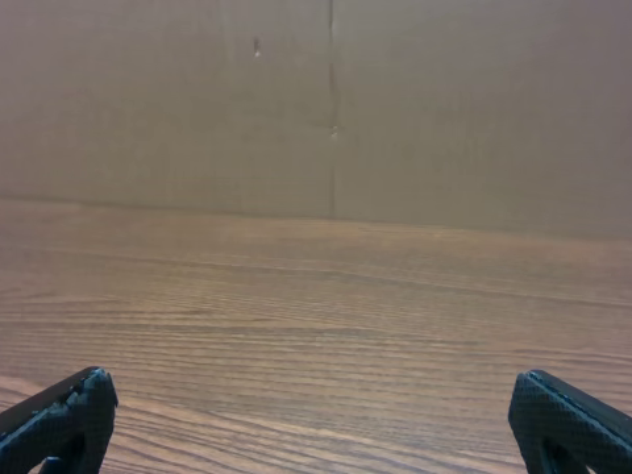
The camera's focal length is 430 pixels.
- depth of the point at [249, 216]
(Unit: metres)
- 0.667 m
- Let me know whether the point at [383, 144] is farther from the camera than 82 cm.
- nope
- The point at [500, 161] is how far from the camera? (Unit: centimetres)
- 56.0 cm
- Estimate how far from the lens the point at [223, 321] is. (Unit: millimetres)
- 424 mm
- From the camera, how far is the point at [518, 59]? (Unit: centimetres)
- 50.4 cm
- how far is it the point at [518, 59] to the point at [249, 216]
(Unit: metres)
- 0.420 m
